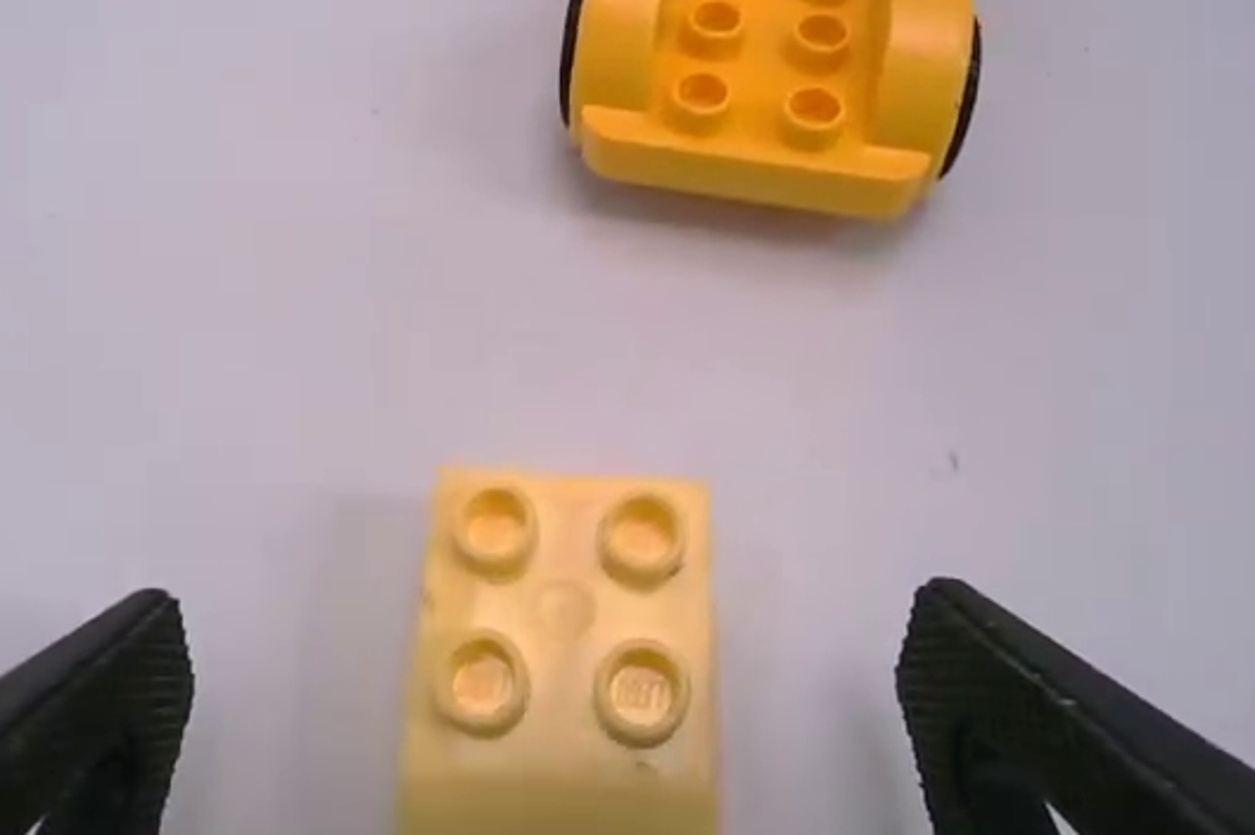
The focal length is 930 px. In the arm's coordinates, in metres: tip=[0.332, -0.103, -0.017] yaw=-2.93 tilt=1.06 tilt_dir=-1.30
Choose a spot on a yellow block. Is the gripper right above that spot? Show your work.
Yellow block: at (561, 696)
Spot straight below the gripper: (549, 646)
Error right in the picture ≈ 0.001 m
Error up in the picture ≈ -0.005 m
Picture right, in the arm's axes = (cos(yaw), sin(yaw)) = (cos(-2.93), sin(-2.93)) = (-0.978, -0.210)
Picture up, in the arm's axes = (-sin(yaw), cos(yaw)) = (0.210, -0.978)
Move = error right * picture right + error up * picture up = 0.001 * (-0.978, -0.210) + (-0.005) * (0.210, -0.978) = (-0.002, 0.005) m
Goal = tip + move = (0.332, -0.103) + (-0.002, 0.005) = (0.330, -0.098) m
Distance to move = sqrt((-0.002)^2 + 0.005^2) = 0.005 m
Lined up (within 0.02 m)? 0.005 < 0.02, so yes
